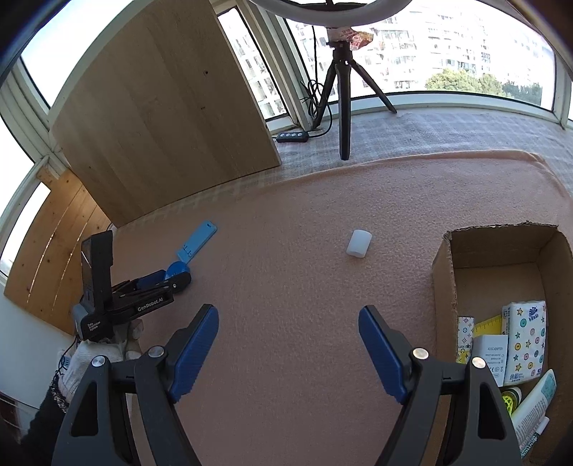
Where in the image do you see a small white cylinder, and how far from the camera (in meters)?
[359, 243], 0.230 meters

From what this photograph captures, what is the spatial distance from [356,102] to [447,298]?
0.441 m

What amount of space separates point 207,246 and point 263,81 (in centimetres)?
35.5

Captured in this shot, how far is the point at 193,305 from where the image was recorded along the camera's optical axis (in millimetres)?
279

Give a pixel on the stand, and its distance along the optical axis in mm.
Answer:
(197, 240), 339 mm

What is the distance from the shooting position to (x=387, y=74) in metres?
0.333

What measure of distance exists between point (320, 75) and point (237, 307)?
415 mm

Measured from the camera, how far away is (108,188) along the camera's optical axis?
0.424 m

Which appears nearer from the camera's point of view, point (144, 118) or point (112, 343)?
point (112, 343)

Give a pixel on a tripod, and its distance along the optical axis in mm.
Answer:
(343, 96), 270 mm

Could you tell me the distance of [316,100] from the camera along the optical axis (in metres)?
0.337

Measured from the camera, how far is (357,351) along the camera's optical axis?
18.3cm

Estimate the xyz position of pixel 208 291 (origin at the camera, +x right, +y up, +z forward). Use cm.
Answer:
(-10.6, -5.7, 28.2)

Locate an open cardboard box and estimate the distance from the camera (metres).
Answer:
[444,272], 0.145 metres

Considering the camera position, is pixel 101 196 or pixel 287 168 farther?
pixel 101 196

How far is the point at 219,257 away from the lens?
30.6 centimetres

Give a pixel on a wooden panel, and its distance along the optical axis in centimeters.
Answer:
(161, 118), 30.2 centimeters

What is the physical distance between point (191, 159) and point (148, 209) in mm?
209

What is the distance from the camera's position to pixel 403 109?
14.00 inches

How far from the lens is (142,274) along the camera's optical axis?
1.194ft

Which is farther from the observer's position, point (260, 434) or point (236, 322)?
point (236, 322)

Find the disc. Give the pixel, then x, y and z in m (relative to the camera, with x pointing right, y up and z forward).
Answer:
(176,269), at (-0.172, -0.031, 0.310)

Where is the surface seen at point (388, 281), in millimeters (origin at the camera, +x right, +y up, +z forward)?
(103, -34, 207)
